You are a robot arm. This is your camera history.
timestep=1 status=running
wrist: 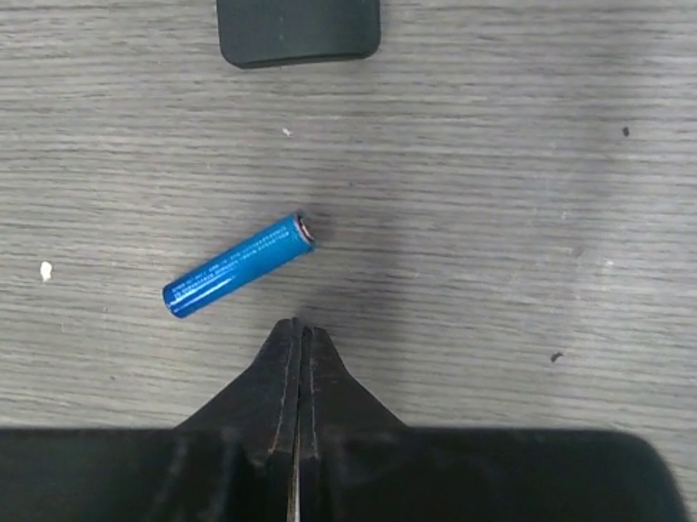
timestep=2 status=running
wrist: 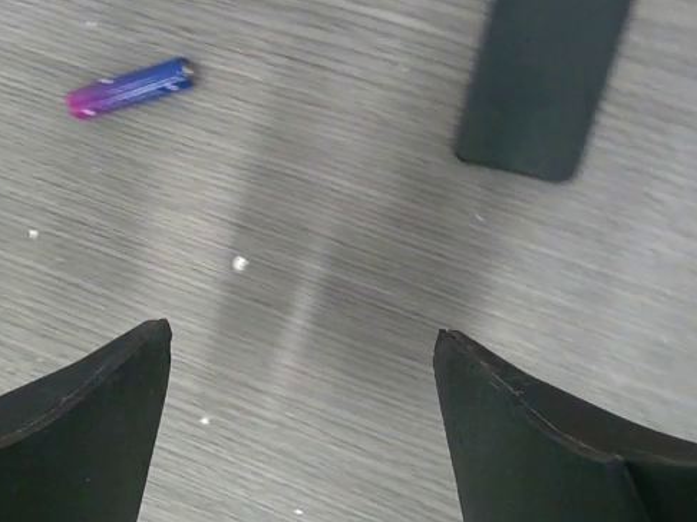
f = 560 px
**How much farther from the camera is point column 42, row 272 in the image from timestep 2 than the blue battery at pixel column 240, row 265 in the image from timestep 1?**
0.065 m

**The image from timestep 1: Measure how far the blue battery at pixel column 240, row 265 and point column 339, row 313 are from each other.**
0.029 m

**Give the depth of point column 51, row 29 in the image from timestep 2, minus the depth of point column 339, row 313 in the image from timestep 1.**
0.038 m

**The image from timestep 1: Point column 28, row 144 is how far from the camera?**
0.148 m

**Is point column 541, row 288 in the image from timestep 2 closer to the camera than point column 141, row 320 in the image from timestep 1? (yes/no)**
no

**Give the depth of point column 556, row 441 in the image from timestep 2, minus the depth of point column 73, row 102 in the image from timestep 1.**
-0.065 m

